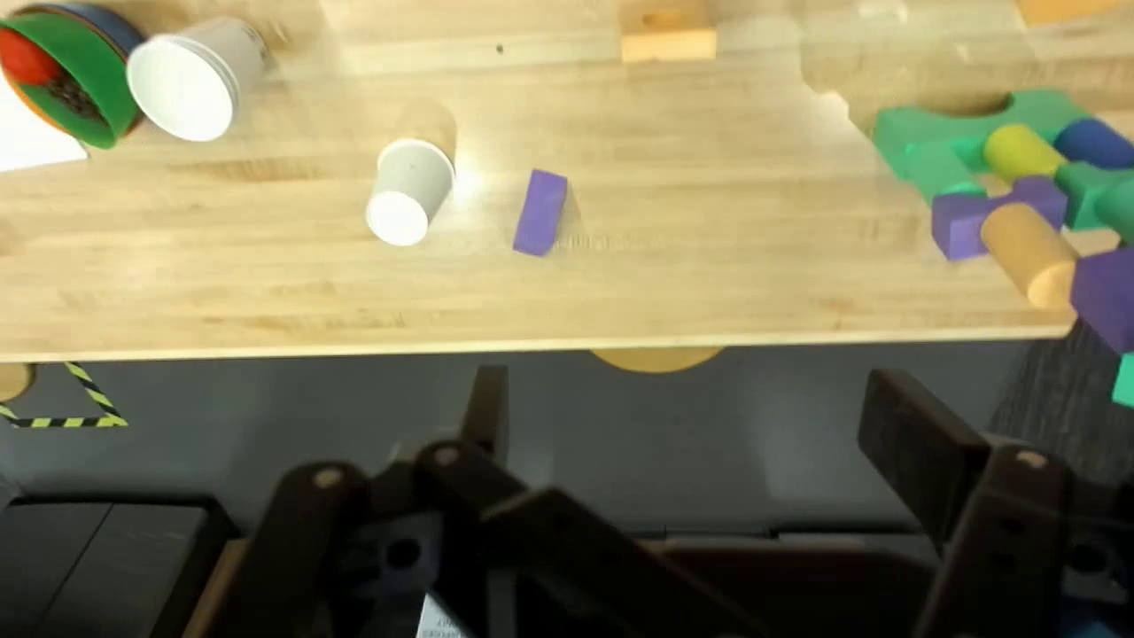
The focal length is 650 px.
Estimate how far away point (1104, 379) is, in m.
2.12
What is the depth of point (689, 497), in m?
2.63
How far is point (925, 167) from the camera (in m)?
0.55
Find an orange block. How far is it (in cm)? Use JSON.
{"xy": [667, 25], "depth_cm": 53.1}
